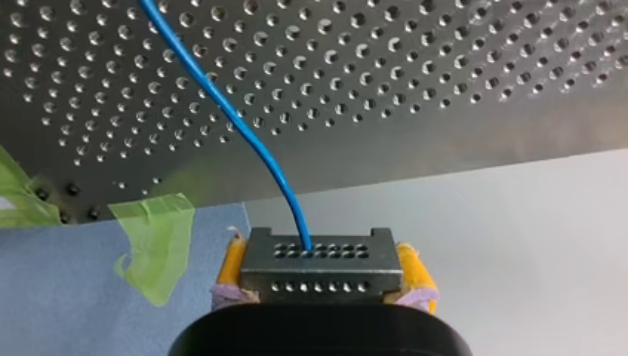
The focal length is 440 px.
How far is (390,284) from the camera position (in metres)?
0.114

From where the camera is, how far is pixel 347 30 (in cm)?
27.1

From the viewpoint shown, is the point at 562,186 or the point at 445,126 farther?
the point at 562,186

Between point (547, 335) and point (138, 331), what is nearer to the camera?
point (138, 331)

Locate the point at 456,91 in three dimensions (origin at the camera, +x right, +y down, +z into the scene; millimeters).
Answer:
(96, -67, 303)

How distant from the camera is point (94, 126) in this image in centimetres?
32.9

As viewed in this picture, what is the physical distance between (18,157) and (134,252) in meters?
0.121

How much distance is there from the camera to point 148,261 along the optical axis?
39.6 cm

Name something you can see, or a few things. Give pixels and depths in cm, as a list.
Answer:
- connector (319,260): 11.5 cm

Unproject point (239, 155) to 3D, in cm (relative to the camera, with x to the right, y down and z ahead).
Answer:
(-5.9, -2.7, 34.3)

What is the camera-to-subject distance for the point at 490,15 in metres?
0.263

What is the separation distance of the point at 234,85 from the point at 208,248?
310 millimetres

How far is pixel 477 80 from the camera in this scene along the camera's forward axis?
0.294m

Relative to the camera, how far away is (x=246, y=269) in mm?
112

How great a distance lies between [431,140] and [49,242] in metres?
0.460

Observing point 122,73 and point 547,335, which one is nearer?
point 122,73

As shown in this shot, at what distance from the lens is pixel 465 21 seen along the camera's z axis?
0.266m

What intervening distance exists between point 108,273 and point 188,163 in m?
0.283
